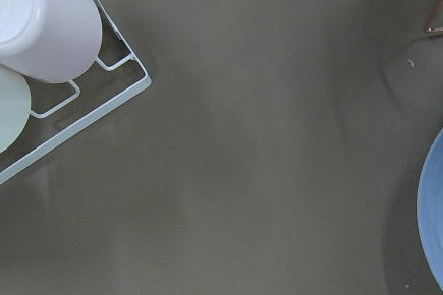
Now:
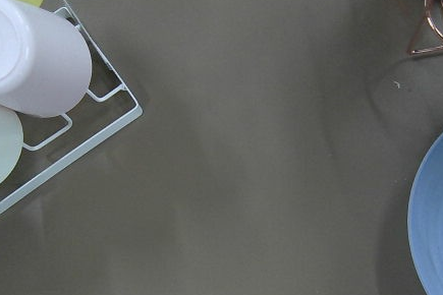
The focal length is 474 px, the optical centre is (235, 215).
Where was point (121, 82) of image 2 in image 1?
[131, 52]
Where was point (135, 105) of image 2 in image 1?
[144, 75]
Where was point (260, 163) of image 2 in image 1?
[269, 138]
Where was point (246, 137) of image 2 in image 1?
[256, 112]
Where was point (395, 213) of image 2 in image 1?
[404, 193]
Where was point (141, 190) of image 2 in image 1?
[147, 162]
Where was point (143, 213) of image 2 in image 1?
[149, 185]
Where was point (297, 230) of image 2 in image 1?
[304, 207]
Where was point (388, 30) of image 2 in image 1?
[404, 6]
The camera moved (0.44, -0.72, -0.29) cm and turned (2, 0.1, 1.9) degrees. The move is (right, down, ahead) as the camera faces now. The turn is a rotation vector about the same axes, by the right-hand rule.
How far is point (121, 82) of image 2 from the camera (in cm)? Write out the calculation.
In image 1: (131, 52)
Lens distortion: small
With the camera's turn undone = (131, 52) rotated by (-2, -0.1, -1.9) degrees = (126, 74)
Parallax in y = 74 - 82 = -8 px, too small to triangulate
Depth ~ 42.6 cm
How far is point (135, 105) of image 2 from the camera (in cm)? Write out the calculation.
In image 1: (144, 75)
Lens distortion: small
With the camera's turn undone = (144, 75) rotated by (-2, -0.1, -1.9) degrees = (140, 96)
Parallax in y = 96 - 105 = -9 px, too small to triangulate
Depth ~ 42.8 cm
